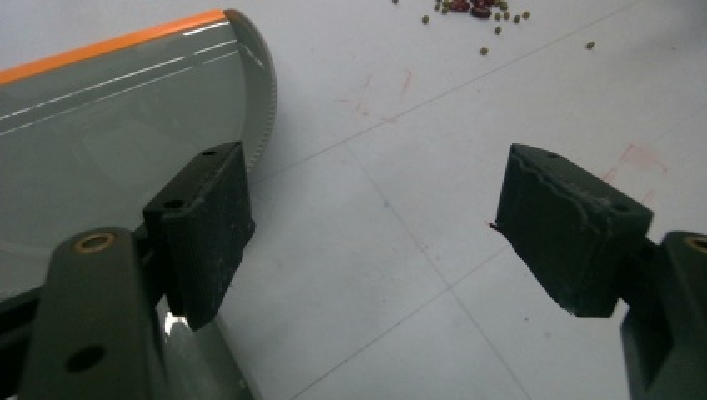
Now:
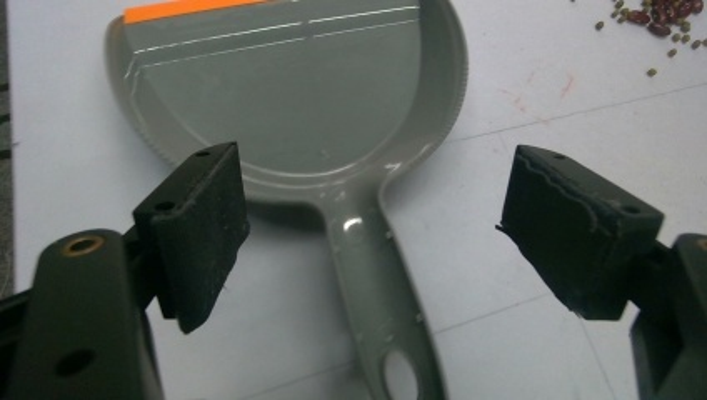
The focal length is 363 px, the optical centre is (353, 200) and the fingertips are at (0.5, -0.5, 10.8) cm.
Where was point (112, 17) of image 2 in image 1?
out of view
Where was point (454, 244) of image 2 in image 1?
[314, 275]
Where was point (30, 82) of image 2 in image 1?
out of view
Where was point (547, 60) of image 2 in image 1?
[382, 61]
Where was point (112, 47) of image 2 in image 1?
out of view
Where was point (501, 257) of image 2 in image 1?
[370, 275]
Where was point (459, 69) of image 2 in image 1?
[268, 92]
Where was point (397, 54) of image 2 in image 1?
[221, 88]
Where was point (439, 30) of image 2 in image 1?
[254, 57]
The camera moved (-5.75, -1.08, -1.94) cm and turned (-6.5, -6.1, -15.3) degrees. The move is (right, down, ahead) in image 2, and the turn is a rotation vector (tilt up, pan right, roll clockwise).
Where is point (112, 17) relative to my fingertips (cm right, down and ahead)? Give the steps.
Match in image 1: out of view, so can't triangulate
Depth by eye ~ 20.2 cm
Right of the camera ~ -13.6 cm
Down from the camera ~ -10.3 cm
From the fingertips = (right, down, depth) - fingertips = (-13.6, -10.3, 20.2) - (0.5, -0.5, 10.8) = (-14.1, -9.8, 9.4) cm
Between the fingers? no
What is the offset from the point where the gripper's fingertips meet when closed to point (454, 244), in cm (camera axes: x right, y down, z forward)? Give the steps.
Match in image 1: (314, 275)
Lens distortion: small
Without the rotation = (314, 275) rotated by (6.5, 6.1, 15.3) degrees = (340, 225)
Shift in x = 340 - 454 = -114 px
Pixels from centre = 340 - 353 = -13 px
Depth = (focal length * move right - pixels from centre * move ahead) / shift = (363 * (-5.75) - (-13) * (-1.94)) / (-114) = (-2087.25 - 25.22) / (-114) = -2112.47 / (-114) = 18.5 cm
Right of the camera = (x - centre x) * depth / focal length = (454 - 353) * 18.5 / 363 = 5.1 cm
Down from the camera = (y - centre y) * depth / focal length = (244 - 200) * 18.5 / 363 = 2.2 cm
From the fingertips = (right, down, depth) - fingertips = (5.1, 2.2, 18.5) - (0.5, -0.5, 10.8) = (4.6, 2.7, 7.7) cm
Between the fingers? no
